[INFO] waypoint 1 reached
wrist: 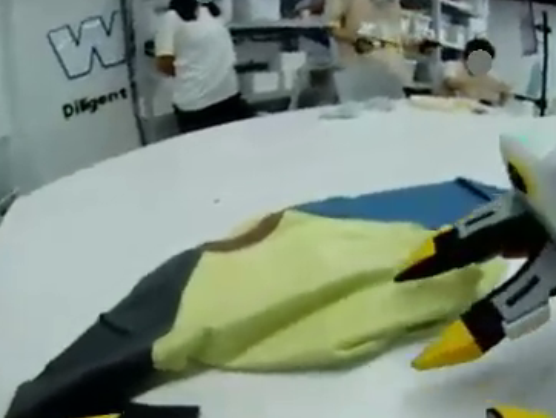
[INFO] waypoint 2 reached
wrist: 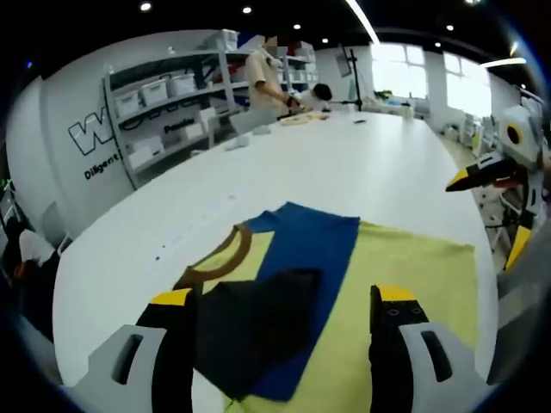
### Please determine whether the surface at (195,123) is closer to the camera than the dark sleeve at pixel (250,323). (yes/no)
no

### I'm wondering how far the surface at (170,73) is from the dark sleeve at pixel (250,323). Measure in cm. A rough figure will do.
303 cm

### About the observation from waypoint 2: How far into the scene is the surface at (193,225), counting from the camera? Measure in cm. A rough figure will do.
37 cm

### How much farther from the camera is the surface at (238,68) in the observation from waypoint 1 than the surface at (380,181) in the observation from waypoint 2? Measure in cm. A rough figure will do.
232 cm

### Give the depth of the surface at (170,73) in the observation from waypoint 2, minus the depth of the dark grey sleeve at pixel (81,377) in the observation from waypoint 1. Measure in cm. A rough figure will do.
158 cm

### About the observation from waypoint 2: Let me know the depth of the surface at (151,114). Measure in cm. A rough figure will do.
177 cm

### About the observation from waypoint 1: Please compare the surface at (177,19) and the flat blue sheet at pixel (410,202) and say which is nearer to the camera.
the flat blue sheet at pixel (410,202)

